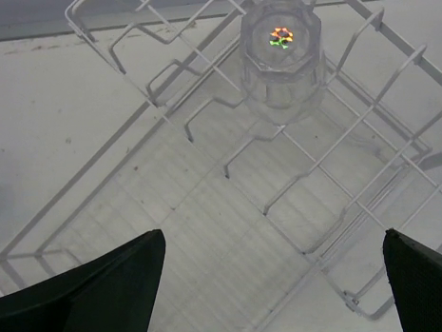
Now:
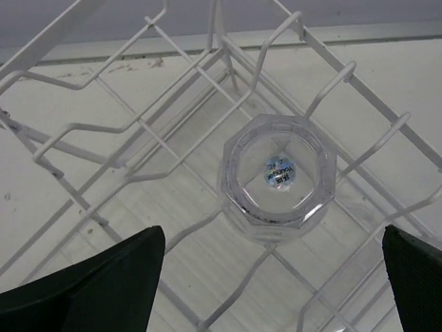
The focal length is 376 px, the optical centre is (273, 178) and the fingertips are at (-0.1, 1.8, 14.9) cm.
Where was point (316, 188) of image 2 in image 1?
[309, 49]
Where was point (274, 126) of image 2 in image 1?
[277, 8]
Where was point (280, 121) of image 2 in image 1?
[283, 3]
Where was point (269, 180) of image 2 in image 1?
[275, 44]
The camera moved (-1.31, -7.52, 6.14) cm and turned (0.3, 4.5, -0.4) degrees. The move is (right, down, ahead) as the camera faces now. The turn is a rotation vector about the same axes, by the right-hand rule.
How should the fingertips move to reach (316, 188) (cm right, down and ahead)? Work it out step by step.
Match in image 1: (309, 49)
Lens distortion: small
Corrected for the turn = (309, 49) rotated by (-0.3, -4.5, 0.4) degrees = (280, 52)
Parallax in y = 52 - 188 = -136 px
Pixels from centre = 52 - 178 = -126 px
Depth = (focal length · move down - pixels from centre · move ahead) / parallax = (376 · (-7.52) - (-126) · 6.14) / (-136) = (-2827.52 - (-773.64)) / (-136) = -2053.88 / (-136) = 15.1 cm
Right of the camera = (x - centre x) · depth / focal length = (316 - 273) · 15.1 / 376 = 1.7 cm
Down from the camera = (y - centre y) · depth / focal length = (188 - 178) · 15.1 / 376 = 0.4 cm
From the fingertips = (right, down, depth) - fingertips = (1.7, 0.4, 15.1) - (-0.1, 1.8, 14.9) = (1.8, -1.4, 0.2) cm
Would the fingertips close on that exact spot? maybe
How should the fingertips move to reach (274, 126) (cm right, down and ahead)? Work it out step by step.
Match in image 1: (277, 8)
Lens distortion: small
Corrected for the turn = (277, 8) rotated by (-0.3, -4.5, 0.4) degrees = (249, 10)
Parallax in y = 10 - 126 = -116 px
Pixels from centre = 10 - 178 = -168 px
Depth = (focal length · move down - pixels from centre · move ahead) / parallax = (376 · (-7.52) - (-168) · 6.14) / (-116) = (-2827.52 - (-1031.52)) / (-116) = -1796 / (-116) = 15.5 cm
Right of the camera = (x - centre x) · depth / focal length = (274 - 273) · 15.5 / 376 = 0.0 cm
Down from the camera = (y - centre y) · depth / focal length = (126 - 178) · 15.5 / 376 = -2.1 cm
From the fingertips = (right, down, depth) - fingertips = (0.0, -2.1, 15.5) - (-0.1, 1.8, 14.9) = (0.1, -3.9, 0.6) cm
Would the fingertips close on that exact spot? no
